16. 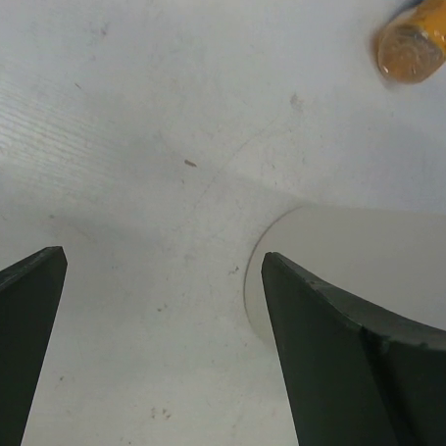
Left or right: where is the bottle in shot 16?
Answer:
right
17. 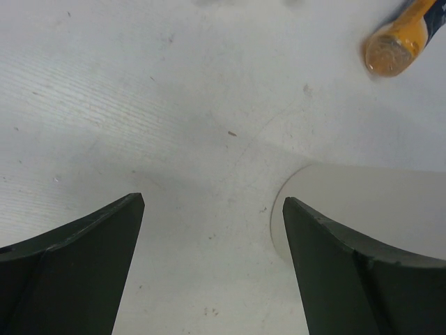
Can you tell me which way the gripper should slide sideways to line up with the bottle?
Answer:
right
